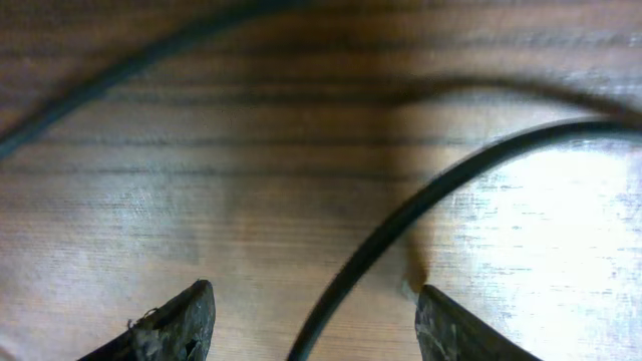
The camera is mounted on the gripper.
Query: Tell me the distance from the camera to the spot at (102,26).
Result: Approx. 0.070 m.
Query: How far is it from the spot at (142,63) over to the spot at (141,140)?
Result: Approx. 0.021 m.
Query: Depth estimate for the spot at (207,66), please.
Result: Approx. 0.071 m.
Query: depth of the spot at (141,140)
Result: Approx. 0.084 m.
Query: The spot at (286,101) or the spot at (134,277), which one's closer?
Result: The spot at (286,101).
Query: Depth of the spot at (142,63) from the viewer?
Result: Approx. 0.073 m.
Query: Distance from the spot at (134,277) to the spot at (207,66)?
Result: Approx. 0.085 m.
